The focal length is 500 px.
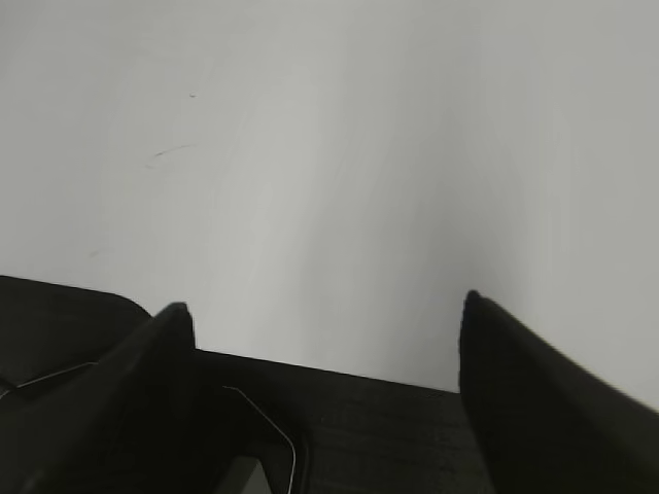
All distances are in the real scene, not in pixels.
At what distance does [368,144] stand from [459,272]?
0.10 meters

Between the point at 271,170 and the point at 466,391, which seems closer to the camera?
the point at 466,391

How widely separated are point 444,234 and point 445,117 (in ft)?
0.26

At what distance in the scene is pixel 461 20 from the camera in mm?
352

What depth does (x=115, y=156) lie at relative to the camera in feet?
1.10

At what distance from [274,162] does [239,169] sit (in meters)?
0.02

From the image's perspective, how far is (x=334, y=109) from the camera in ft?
1.11

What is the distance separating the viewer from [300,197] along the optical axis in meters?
0.33

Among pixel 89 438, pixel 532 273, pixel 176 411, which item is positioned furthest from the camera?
pixel 532 273

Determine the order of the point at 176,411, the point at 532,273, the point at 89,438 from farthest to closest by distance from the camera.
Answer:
the point at 532,273, the point at 176,411, the point at 89,438

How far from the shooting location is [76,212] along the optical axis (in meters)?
0.33

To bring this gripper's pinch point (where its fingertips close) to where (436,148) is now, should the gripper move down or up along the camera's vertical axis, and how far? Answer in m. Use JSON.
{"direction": "up", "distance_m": 0.078}

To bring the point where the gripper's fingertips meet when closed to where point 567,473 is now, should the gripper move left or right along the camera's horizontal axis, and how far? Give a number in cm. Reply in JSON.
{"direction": "right", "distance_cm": 3.5}

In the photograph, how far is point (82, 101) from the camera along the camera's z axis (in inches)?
13.46

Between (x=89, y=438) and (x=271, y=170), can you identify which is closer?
(x=89, y=438)

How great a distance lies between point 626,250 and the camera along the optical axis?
0.32 m

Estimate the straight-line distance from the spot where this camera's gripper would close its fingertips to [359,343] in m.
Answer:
0.20

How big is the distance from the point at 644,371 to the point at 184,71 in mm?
348

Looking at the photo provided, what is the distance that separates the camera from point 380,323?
12.28 inches

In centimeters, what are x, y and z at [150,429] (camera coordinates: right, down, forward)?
(-3.3, 3.7, 9.4)

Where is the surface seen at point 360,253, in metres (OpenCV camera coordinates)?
(0.018, 0.016, 0.320)

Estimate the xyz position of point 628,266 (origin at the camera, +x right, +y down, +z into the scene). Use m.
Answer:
(0.184, 0.024, 0.317)

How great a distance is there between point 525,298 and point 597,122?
5.03 inches

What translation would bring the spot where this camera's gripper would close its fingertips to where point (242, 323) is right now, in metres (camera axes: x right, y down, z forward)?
(-0.054, 0.034, 0.192)

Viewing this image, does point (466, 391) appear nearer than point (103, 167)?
Yes

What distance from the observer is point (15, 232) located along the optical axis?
12.79 inches

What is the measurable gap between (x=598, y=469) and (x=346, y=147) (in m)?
0.28
